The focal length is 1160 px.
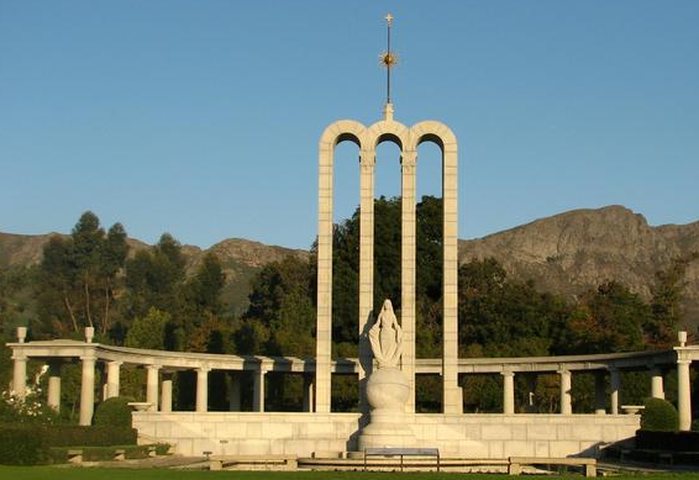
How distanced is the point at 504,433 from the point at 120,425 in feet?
42.2

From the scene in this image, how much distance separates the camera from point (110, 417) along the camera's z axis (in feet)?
127

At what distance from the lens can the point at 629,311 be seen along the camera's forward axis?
235ft

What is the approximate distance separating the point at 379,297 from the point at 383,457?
37.3 m

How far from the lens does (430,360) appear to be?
51.8 metres

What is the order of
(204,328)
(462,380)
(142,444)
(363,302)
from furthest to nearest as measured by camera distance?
1. (204,328)
2. (462,380)
3. (363,302)
4. (142,444)

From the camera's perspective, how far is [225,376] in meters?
65.1

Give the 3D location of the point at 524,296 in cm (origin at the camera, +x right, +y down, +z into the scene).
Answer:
(1081, 351, 7159)

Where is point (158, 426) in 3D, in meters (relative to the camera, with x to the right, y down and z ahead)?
(-6.41, 6.27, 39.08)

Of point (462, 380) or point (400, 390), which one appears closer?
point (400, 390)

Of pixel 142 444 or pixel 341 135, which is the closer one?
pixel 142 444

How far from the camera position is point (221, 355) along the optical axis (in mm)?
51913

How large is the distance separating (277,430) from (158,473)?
1576 cm

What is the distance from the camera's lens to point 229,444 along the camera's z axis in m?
39.0

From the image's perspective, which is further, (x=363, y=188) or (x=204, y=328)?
(x=204, y=328)

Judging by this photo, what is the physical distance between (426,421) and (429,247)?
32527 mm

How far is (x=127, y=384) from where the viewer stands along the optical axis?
207ft

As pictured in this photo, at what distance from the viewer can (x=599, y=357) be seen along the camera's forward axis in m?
49.7

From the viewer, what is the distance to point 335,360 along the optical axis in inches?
1985

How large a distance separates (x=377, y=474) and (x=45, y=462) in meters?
8.37

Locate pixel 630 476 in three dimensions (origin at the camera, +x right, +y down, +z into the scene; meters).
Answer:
(5.81, 4.90, 23.90)

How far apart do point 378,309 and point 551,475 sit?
4666 cm

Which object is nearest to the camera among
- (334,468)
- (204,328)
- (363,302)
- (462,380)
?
(334,468)
